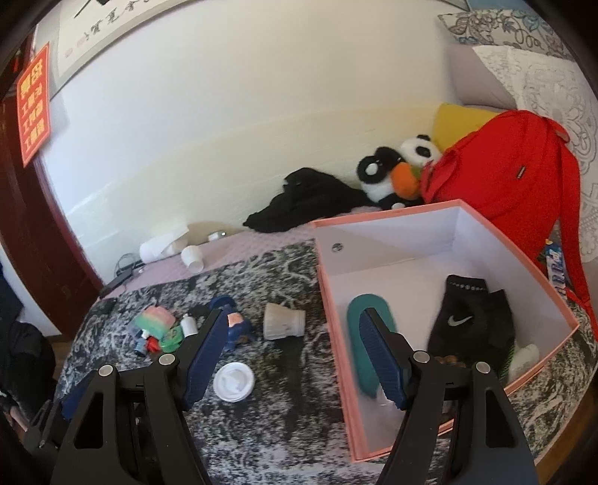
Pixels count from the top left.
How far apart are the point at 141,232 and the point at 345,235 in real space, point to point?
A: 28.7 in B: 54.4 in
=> A
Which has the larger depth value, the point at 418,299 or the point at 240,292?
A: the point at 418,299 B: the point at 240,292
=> B
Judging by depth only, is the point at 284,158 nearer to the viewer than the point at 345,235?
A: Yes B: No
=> B
